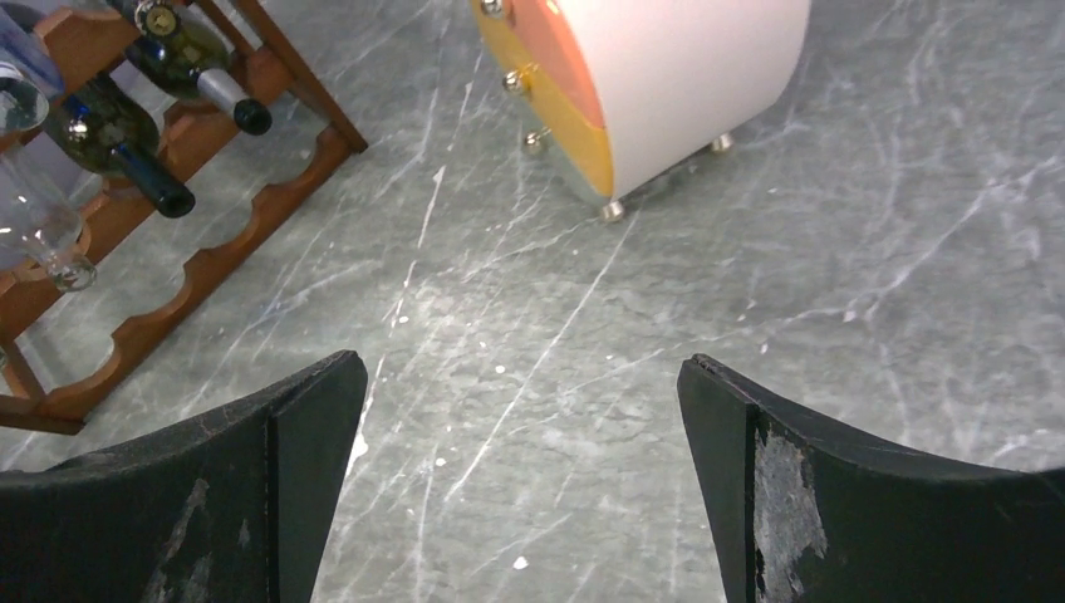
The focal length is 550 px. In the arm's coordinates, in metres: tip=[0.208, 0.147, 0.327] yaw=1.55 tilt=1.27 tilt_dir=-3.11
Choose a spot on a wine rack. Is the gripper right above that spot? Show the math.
Wine rack: pixel (87, 38)
Where the gripper would land: (611, 473)
Error right in the image ≈ -0.338 m
Error up in the image ≈ 0.278 m
Image right, in the arm's axes = (cos(yaw), sin(yaw)) = (cos(1.55), sin(1.55)) = (0.021, 1.000)
Image up, in the arm's axes = (-sin(yaw), cos(yaw)) = (-1.000, 0.021)
Move = error right × image right + error up × image up = -0.338 × (0.021, 1.000) + 0.278 × (-1.000, 0.021) = (-0.285, -0.332) m
Target = tip + move = (0.208, 0.147) + (-0.285, -0.332) = (-0.077, -0.185) m
Distance to move = √((-0.285)² + (-0.332)²) = 0.438 m
Lined up (within 0.02 m)? 0.438 ≥ 0.02, so no
